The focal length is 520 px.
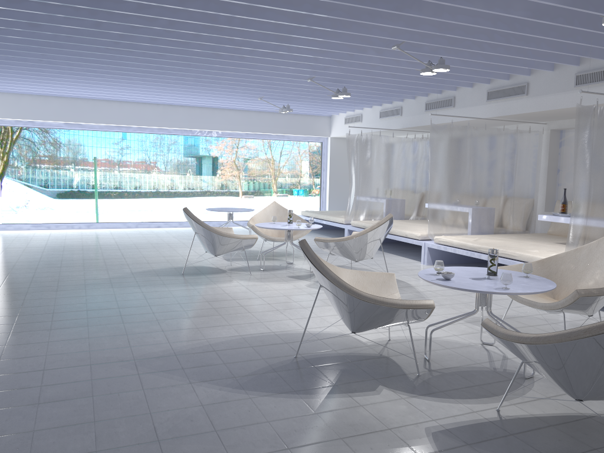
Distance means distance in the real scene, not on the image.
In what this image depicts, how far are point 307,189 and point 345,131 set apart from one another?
9.33 feet

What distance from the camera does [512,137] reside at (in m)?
7.37

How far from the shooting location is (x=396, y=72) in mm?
6595

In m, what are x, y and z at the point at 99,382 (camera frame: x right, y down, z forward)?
(-1.11, 0.85, 2.86)

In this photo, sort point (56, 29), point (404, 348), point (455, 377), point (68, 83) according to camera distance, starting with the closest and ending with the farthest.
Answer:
1. point (455, 377)
2. point (404, 348)
3. point (56, 29)
4. point (68, 83)

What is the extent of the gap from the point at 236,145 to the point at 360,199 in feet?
15.6

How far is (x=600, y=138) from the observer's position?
193 inches

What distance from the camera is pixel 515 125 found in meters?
8.08

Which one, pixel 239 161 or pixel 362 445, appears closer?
pixel 362 445

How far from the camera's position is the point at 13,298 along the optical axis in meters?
4.63

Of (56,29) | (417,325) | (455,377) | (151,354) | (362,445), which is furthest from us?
(56,29)

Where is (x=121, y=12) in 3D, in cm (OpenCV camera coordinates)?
(-149, -177, 434)

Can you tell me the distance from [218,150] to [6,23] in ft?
25.3

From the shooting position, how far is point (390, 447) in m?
2.25

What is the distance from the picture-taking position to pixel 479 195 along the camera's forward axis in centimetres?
720

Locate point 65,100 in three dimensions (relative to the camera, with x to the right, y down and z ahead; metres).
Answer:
(-4.33, -2.31, 9.58)

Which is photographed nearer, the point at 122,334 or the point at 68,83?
the point at 122,334

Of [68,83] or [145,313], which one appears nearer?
[145,313]

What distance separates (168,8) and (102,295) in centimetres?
262

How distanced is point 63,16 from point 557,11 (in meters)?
4.31

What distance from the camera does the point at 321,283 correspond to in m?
3.19

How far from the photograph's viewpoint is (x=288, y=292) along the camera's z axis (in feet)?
16.9

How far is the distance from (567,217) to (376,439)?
4560 millimetres
